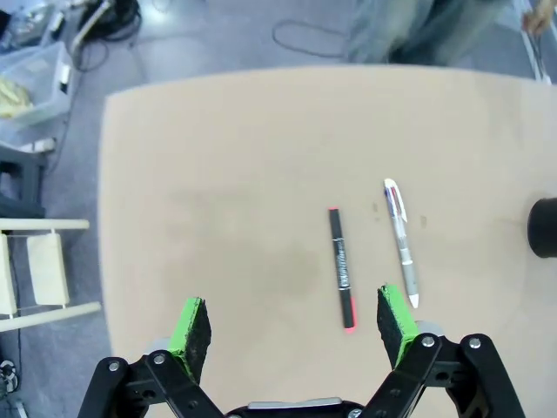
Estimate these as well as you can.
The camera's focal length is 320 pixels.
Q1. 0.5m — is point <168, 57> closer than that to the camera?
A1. no

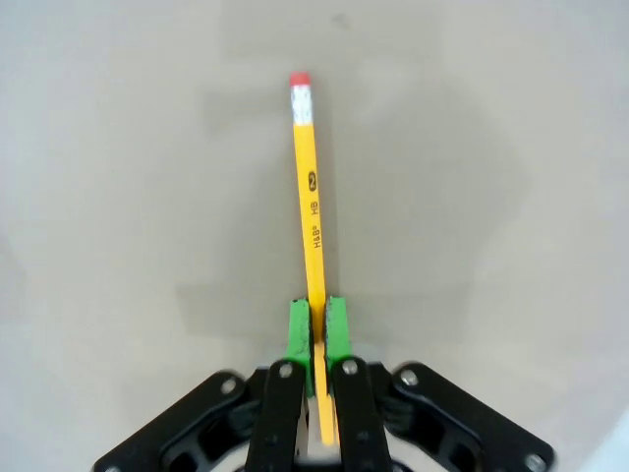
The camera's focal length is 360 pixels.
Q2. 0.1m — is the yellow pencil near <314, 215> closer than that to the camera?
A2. no

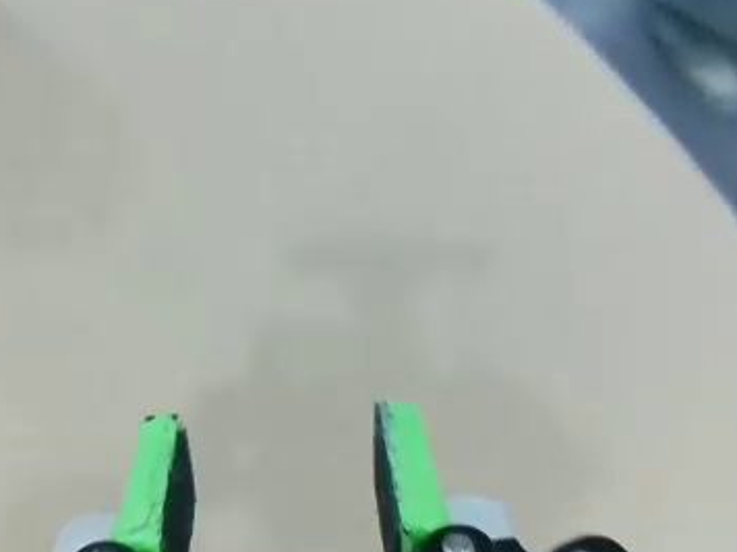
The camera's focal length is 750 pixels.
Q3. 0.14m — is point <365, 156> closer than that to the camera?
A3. no

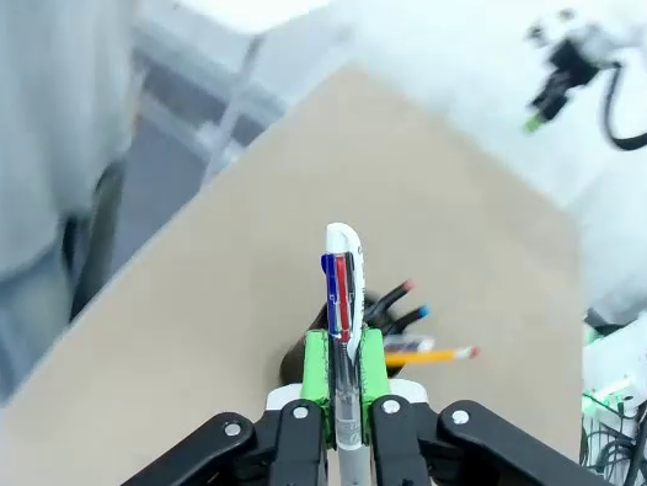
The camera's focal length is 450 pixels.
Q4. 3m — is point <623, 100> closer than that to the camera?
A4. yes

